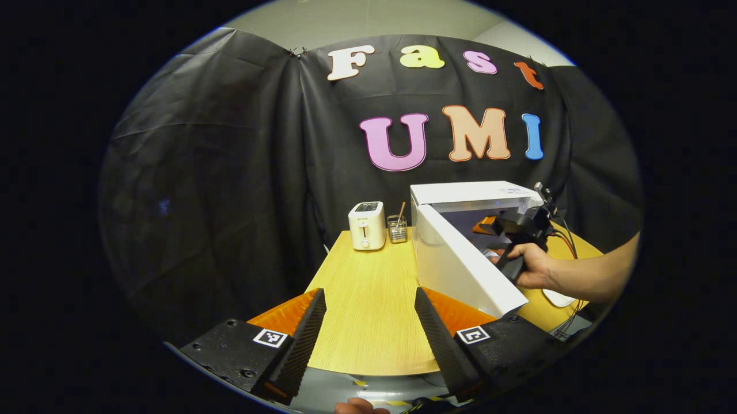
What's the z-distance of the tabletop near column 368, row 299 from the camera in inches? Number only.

16.4

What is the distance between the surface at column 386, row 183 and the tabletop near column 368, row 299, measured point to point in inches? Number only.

23.1

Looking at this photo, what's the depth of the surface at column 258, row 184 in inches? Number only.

21.7

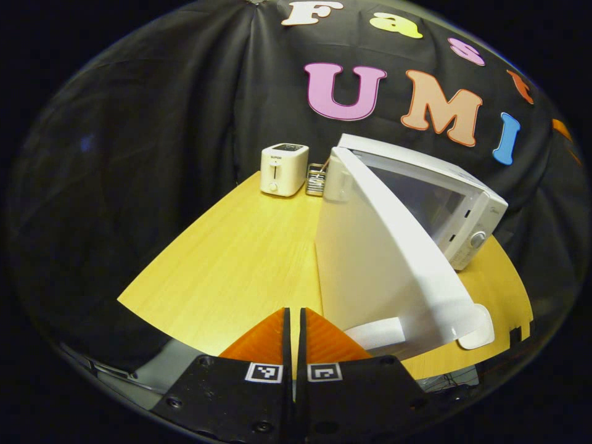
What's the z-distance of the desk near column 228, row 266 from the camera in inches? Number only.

14.4

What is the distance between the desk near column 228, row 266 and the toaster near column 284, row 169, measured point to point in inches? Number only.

13.9

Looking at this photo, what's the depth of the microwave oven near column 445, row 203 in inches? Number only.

15.0

